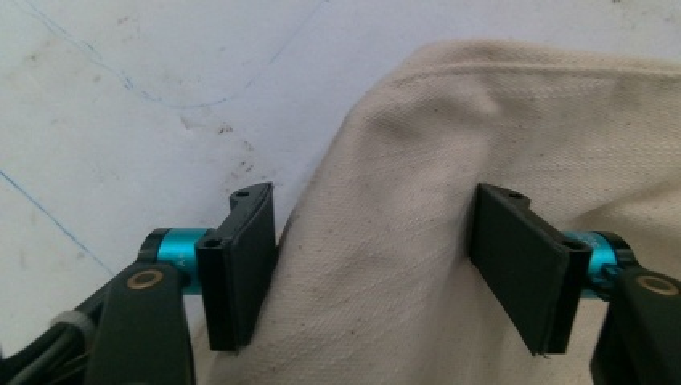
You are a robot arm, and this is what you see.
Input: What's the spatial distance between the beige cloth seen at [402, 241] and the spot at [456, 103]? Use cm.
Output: Approximately 3.9 cm.
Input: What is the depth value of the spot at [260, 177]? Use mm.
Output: Approximately 120 mm.
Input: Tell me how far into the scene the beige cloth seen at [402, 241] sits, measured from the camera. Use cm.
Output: Approximately 8.2 cm.
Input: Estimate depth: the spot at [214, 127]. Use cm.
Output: Approximately 12.5 cm.
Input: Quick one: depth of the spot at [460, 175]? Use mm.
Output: Approximately 91 mm.
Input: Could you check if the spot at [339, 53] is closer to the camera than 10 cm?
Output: Nope.
